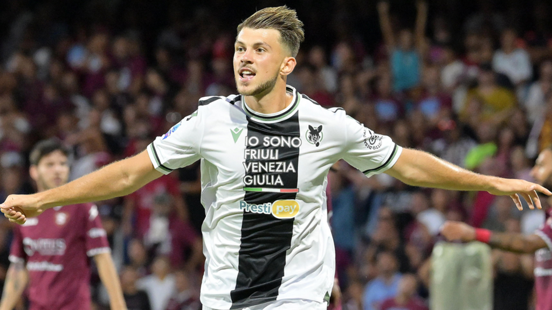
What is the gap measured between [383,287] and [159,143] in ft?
33.4

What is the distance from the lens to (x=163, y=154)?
7.62 meters

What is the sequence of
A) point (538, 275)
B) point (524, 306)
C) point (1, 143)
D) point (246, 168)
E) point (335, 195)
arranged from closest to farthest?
point (246, 168)
point (538, 275)
point (524, 306)
point (335, 195)
point (1, 143)

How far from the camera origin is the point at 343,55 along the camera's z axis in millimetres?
23062

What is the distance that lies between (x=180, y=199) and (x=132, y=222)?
0.84 m

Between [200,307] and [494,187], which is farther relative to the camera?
[200,307]

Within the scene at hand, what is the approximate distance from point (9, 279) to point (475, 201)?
7.82 meters

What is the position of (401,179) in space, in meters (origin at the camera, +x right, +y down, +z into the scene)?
(0.69, 0.14, 7.94)

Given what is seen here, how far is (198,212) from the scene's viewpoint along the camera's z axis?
811 inches

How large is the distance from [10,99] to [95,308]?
20.5 ft

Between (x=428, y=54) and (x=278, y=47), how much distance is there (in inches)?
575

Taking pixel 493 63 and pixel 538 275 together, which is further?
pixel 493 63

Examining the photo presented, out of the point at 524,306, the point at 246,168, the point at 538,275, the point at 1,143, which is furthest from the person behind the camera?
the point at 1,143

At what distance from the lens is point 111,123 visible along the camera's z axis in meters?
23.2

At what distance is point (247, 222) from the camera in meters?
7.59

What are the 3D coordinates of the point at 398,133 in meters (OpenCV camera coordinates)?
(1.66, -0.29, 19.45)

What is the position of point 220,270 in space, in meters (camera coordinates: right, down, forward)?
(-0.30, 0.62, 7.65)

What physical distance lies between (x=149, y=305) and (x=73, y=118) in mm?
5999

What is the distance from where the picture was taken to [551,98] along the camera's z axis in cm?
1900

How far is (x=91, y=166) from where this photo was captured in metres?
20.9

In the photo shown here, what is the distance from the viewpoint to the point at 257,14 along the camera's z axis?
25.4 ft

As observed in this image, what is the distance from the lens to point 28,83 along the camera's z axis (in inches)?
999

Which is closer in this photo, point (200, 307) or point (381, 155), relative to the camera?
point (381, 155)
